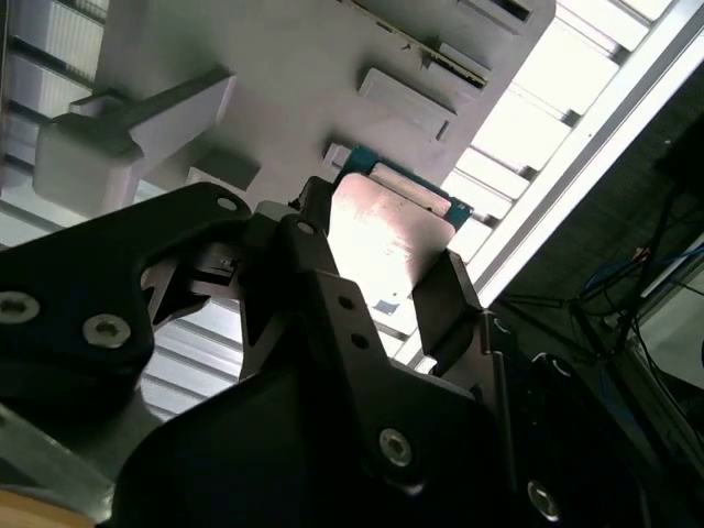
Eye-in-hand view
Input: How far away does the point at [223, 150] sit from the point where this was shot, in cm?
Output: roughly 27.7 centimetres
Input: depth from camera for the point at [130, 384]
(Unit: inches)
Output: roughly 2.6 inches
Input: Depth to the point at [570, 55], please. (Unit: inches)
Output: roughly 9.6 inches
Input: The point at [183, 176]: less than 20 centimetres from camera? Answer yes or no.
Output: no
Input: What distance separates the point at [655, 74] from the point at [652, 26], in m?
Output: roughly 0.026 metres
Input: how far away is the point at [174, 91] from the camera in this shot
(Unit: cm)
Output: roughly 19.8 centimetres
